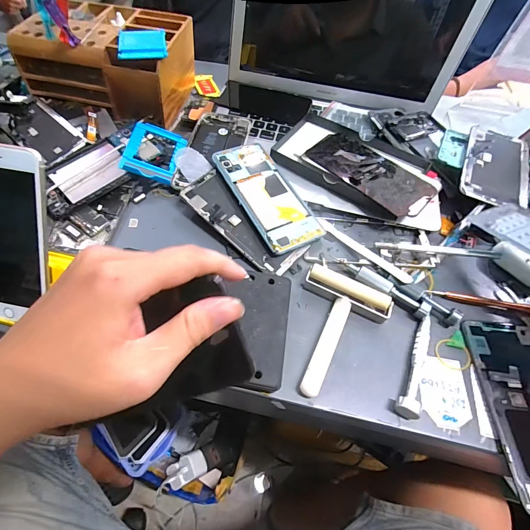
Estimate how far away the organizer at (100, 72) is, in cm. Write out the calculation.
Opposite edges: (7, 45), (195, 72)
True size ≈ 27.5 cm
Apparent size = sqrt((195 - 7)^2 + (72 - 45)^2) = 190 px
Focal length ≈ 320 px
Distance = focal length * true size / apparent size = 320 * 27.5 / 190 = 46.3 cm
